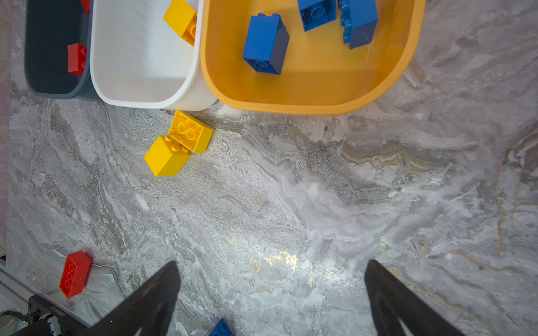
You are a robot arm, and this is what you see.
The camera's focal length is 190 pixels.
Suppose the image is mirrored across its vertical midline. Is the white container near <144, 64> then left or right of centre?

right

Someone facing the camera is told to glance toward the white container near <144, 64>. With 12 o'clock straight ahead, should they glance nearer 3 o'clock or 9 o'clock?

3 o'clock

